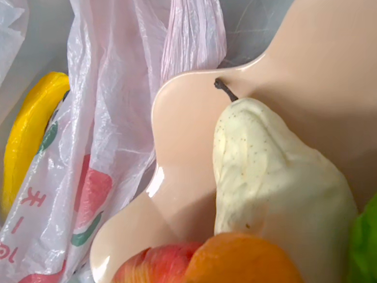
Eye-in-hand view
the pale pear seen at [267, 168] ↔ point [166, 227] distance: 92mm
point [282, 85] ↔ point [356, 253] distance: 83mm
point [65, 141] ↔ point [159, 21] distance: 90mm
point [293, 211] ↔ point [246, 218] distance: 18mm
point [246, 218] depth from viewpoint: 121mm
